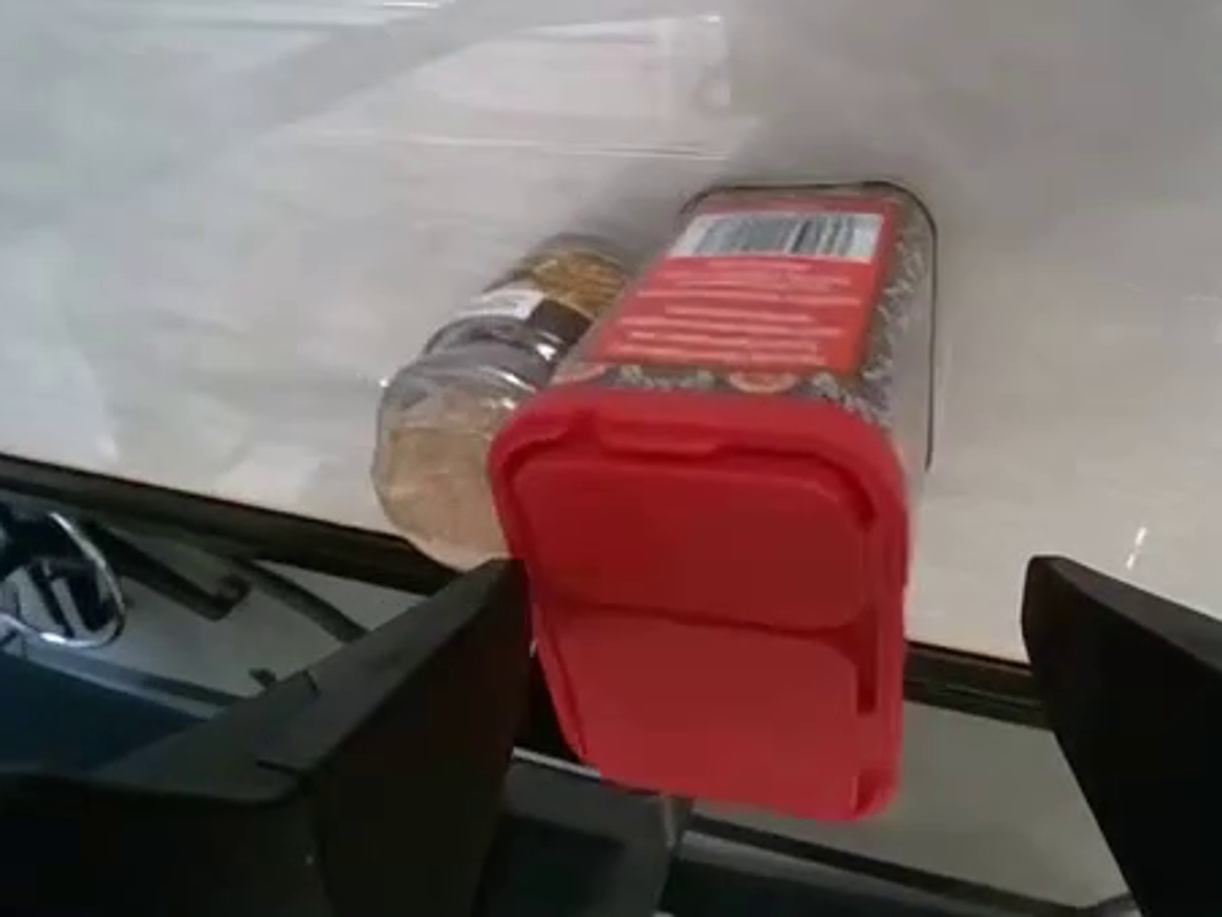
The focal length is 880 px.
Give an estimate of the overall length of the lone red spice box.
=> 3.8 in
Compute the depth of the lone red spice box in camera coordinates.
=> 3.8 in
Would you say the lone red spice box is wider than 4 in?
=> No
